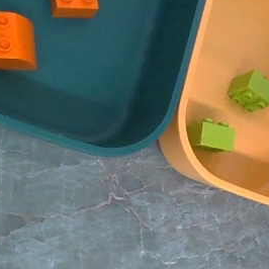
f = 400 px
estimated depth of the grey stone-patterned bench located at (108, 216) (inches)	12.5
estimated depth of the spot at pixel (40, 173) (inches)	11.9
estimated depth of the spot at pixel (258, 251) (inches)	14.4
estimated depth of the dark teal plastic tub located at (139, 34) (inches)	13.6
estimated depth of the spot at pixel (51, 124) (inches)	12.1
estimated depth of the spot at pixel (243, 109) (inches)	14.7
